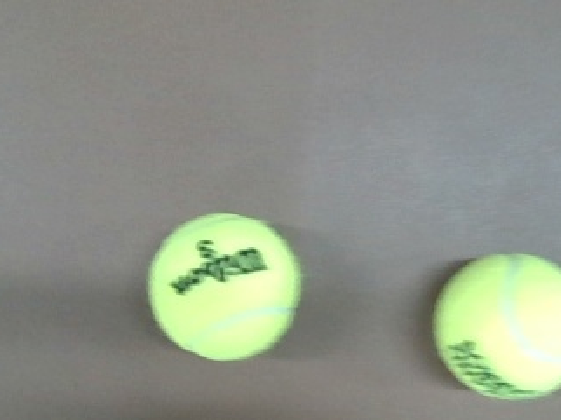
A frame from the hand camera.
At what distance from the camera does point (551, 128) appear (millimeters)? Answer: Point (551, 128) has a depth from the camera of 337mm.
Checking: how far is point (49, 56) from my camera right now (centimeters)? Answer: From the lens, point (49, 56) is about 35.9cm away.
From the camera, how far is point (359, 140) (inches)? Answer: From the lens, point (359, 140) is about 13.6in away.
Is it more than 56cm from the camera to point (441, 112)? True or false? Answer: false
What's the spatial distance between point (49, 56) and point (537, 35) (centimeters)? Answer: The real-world distance between point (49, 56) and point (537, 35) is approximately 24.6cm.
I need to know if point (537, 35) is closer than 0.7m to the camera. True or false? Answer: true
